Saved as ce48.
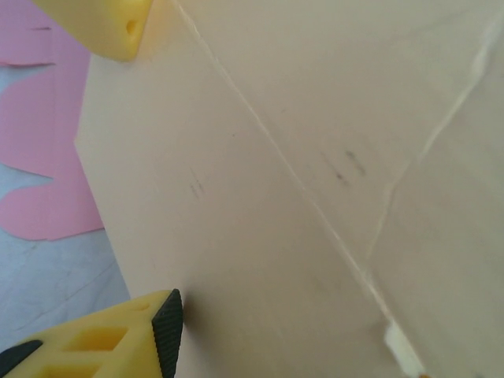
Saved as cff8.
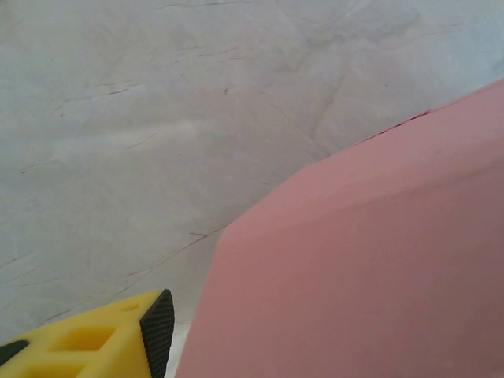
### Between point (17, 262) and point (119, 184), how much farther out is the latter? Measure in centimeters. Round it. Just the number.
2

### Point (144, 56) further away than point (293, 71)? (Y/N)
N

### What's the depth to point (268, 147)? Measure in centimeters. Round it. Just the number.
18

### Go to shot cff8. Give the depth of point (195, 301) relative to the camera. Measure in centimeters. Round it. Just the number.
14

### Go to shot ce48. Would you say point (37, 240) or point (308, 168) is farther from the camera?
point (37, 240)

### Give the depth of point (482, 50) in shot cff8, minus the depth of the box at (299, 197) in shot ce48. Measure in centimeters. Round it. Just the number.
26

